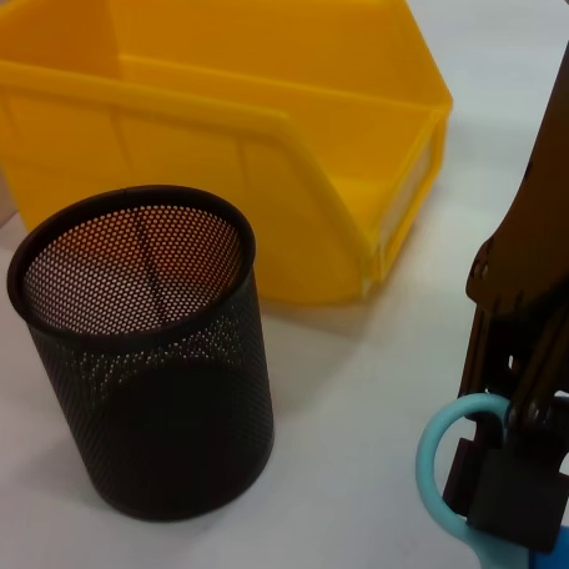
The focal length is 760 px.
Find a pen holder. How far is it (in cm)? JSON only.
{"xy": [144, 358], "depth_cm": 24.2}
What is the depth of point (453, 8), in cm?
67.4
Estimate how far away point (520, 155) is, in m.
0.49
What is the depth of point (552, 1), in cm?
67.7
